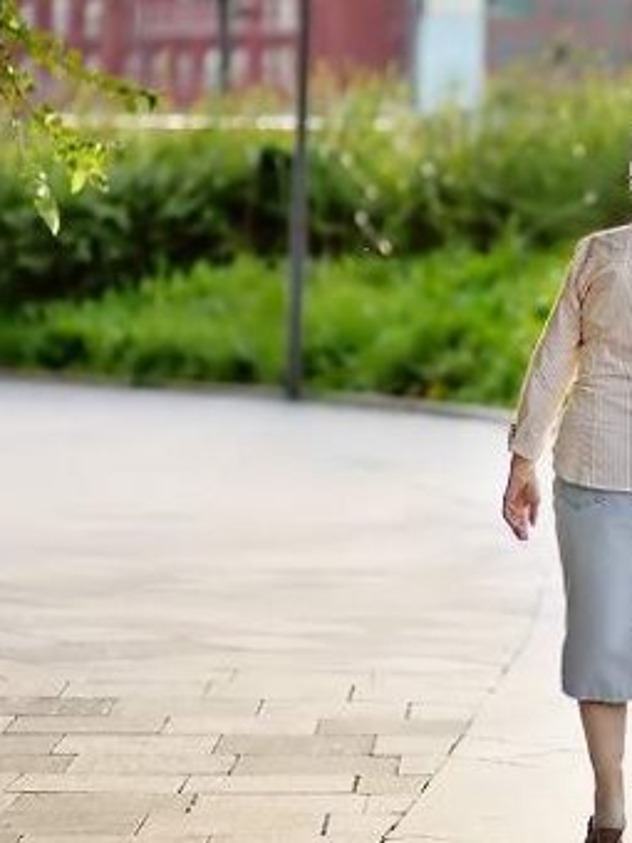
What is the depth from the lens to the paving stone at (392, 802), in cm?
1446.8
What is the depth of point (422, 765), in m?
15.592
